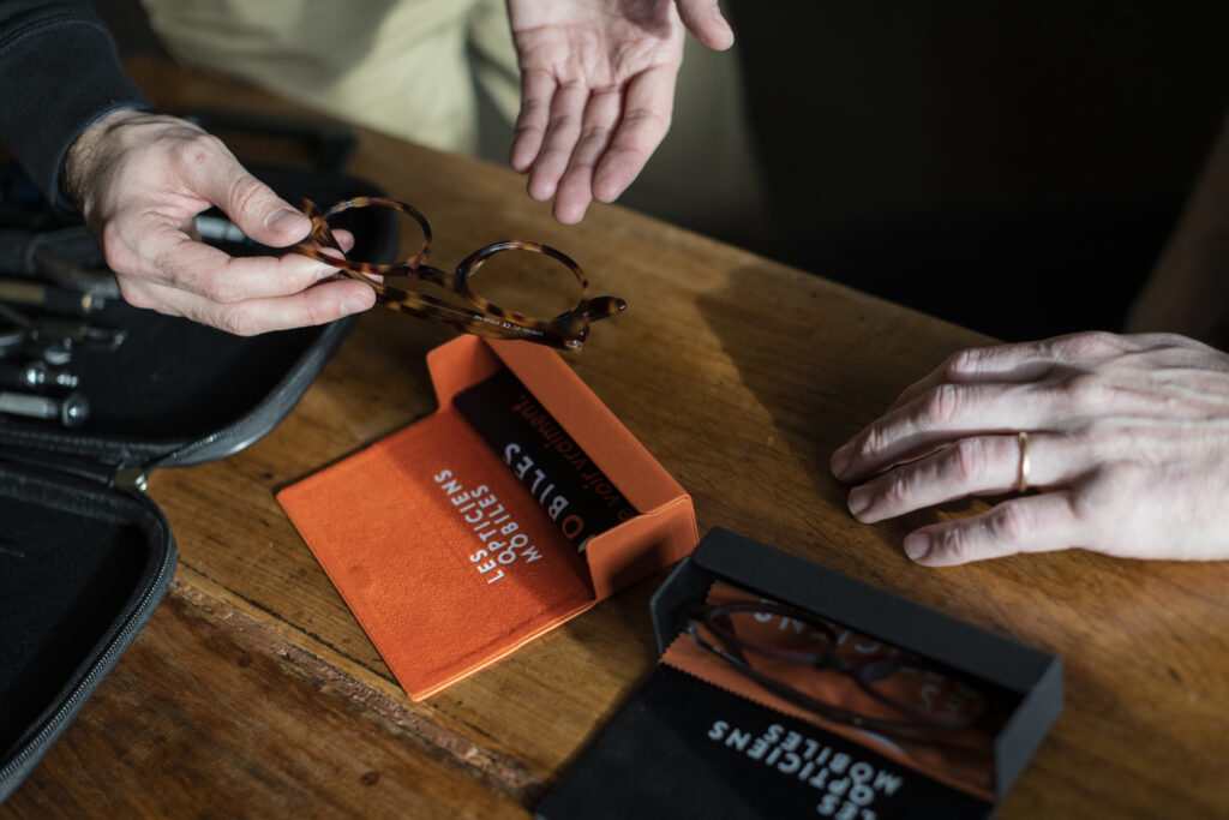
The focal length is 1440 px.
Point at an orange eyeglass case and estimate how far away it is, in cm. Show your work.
Pixel: (480, 524)
Edge pixels: (329, 575), (658, 465)
Apparent size = sqrt((658 - 329)**2 + (575 - 465)**2) = 347 px
Actual size ~ 14.5 cm
Distance from the camera = focal length * actual size / apparent size = 1440 * 14.5 / 347 = 60.2 cm
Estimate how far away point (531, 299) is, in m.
0.717
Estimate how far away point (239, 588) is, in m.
0.612
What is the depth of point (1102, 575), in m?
0.567
